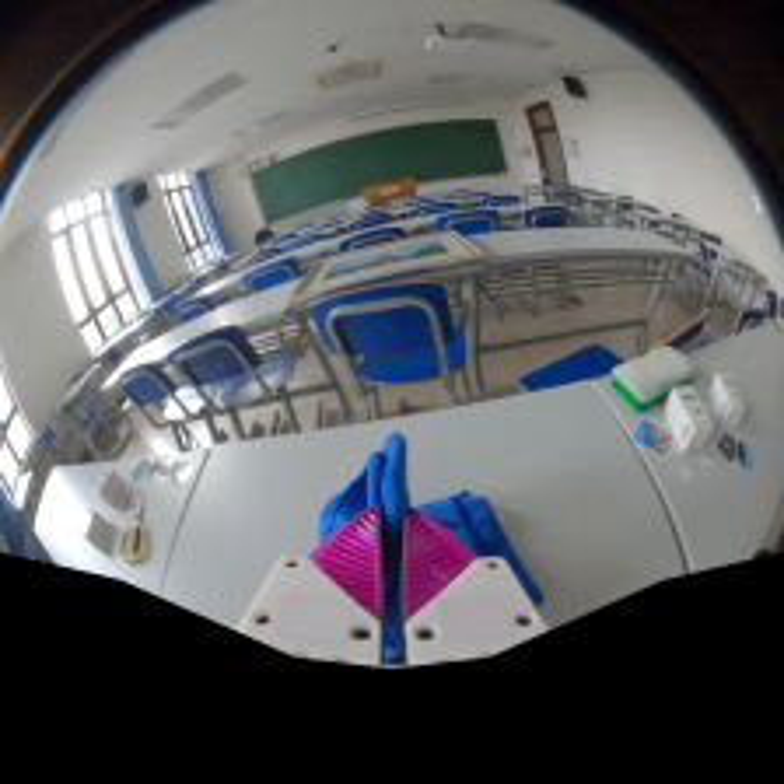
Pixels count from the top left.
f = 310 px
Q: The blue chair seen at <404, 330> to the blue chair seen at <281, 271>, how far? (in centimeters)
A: 133.5
